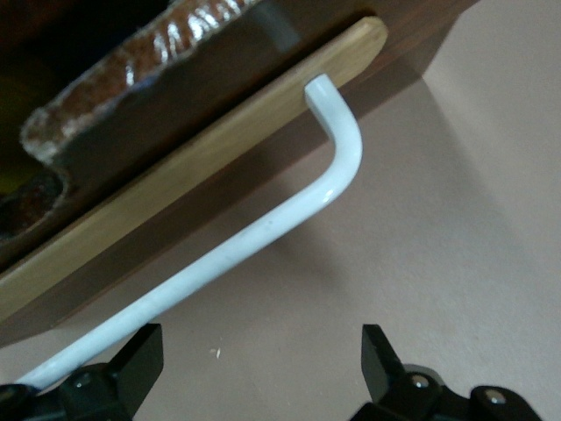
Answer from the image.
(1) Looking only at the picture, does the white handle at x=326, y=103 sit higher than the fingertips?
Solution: yes
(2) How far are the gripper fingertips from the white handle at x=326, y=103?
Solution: 4.6 inches
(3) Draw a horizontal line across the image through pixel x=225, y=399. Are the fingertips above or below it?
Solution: above
